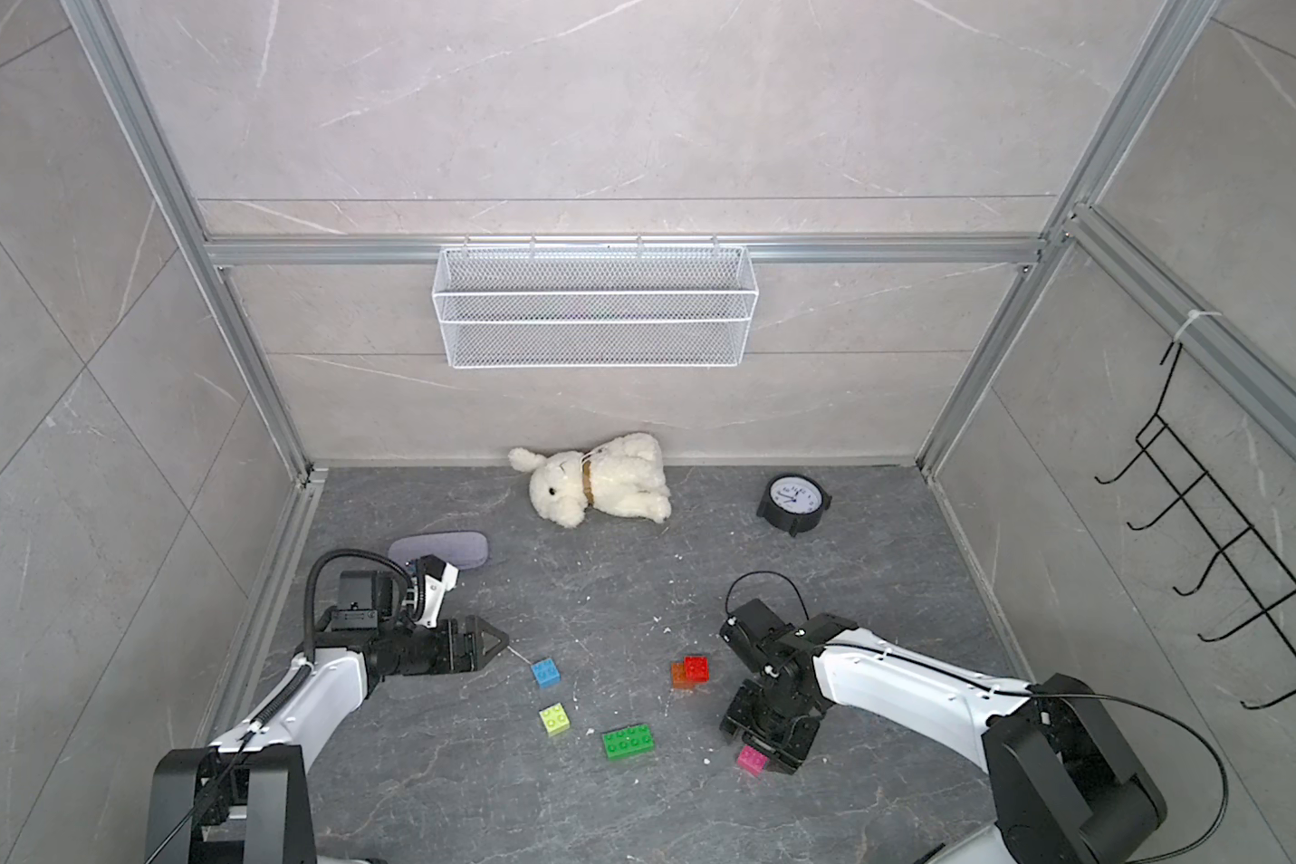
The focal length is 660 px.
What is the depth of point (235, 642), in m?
1.062
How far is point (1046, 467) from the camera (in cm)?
98.5
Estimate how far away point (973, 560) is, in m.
1.154
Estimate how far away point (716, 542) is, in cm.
112.0
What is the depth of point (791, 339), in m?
1.061
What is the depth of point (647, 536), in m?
1.127
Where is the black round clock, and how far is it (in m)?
(792, 504), 1.132 m
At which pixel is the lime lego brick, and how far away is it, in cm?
(555, 718), 90.1 cm
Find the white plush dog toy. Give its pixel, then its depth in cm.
(623, 472), 107.7 cm
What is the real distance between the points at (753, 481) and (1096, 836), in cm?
81.8
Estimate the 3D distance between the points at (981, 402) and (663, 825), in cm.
87.5
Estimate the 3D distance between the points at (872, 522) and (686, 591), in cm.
36.7
